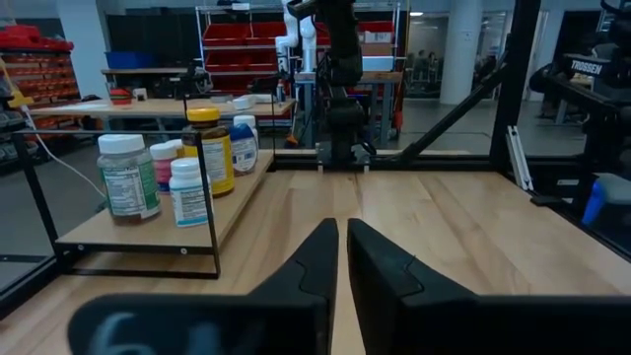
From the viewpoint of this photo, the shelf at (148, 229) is 0.409 m away.
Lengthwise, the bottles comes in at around 0.109 m.
